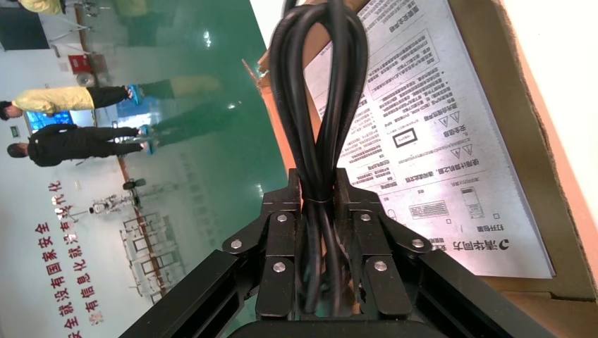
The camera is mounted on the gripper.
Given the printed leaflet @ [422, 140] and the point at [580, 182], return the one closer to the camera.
Should be the point at [580, 182].
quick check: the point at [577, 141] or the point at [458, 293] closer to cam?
The point at [458, 293], it seems.
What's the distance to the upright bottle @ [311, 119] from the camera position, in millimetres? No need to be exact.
I can't find the upright bottle in this picture.
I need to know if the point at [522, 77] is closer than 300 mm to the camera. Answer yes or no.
yes
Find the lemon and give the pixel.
I don't see any lemon in this image.
